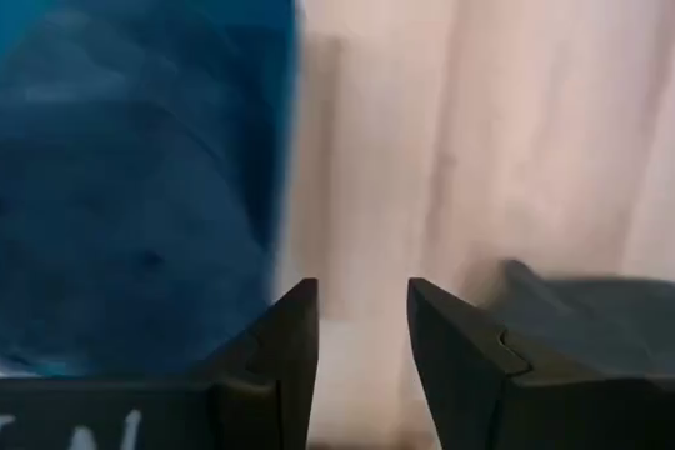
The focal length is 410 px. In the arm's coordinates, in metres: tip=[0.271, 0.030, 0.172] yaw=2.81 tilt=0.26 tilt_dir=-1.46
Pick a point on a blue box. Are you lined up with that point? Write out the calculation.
Blue box: at (260, 138)
Where the gripper would land: (371, 225)
Error right in the image ≈ -0.065 m
Error up in the image ≈ 0.058 m
Image right, in the arm's axes = (cos(yaw), sin(yaw)) = (cos(2.81), sin(2.81)) = (-0.946, 0.326)
Image up, in the arm's axes = (-sin(yaw), cos(yaw)) = (-0.326, -0.946)
Move = error right × image right + error up × image up = -0.065 × (-0.946, 0.326) + 0.058 × (-0.326, -0.946) = (0.043, -0.076) m
New position = tip + move = (0.271, 0.030) + (0.043, -0.076) = (0.314, -0.046) m
Length of the move = √(0.043² + (-0.076)²) = 0.087 m
Lined up (within 0.02 m)? 0.087 ≥ 0.02, so no
